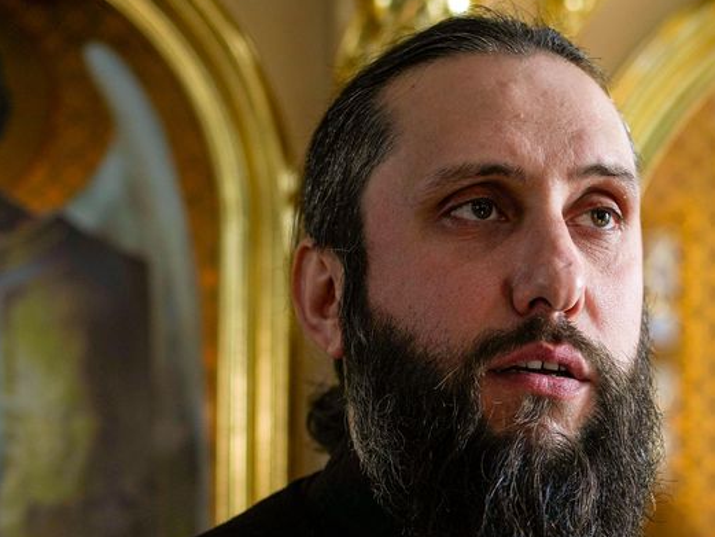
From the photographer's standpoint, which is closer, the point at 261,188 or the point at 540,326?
the point at 540,326

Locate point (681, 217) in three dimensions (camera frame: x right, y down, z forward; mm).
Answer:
(644, -100, 3125)

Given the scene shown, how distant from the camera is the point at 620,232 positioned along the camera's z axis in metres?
1.67

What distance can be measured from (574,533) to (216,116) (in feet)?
5.03

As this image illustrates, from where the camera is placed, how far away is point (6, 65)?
293cm

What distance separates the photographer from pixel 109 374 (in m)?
2.90

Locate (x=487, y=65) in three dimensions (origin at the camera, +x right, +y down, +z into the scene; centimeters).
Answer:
(14, -22, 169)

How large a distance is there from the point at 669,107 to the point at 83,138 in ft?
3.80

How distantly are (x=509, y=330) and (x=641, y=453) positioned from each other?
30cm

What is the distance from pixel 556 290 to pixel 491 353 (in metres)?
0.09

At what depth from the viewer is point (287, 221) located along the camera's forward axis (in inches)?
116

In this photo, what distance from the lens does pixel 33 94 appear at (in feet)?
9.63

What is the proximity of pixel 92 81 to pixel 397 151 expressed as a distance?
141cm

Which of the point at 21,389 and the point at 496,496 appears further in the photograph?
the point at 21,389

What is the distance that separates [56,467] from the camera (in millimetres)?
2858

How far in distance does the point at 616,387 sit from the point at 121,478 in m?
1.47

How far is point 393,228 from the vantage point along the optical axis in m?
1.66

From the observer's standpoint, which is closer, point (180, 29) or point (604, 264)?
point (604, 264)

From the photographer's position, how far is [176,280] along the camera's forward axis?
9.64ft

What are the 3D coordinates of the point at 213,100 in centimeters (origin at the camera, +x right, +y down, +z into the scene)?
(-28, -32, 298)

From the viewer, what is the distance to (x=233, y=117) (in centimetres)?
297
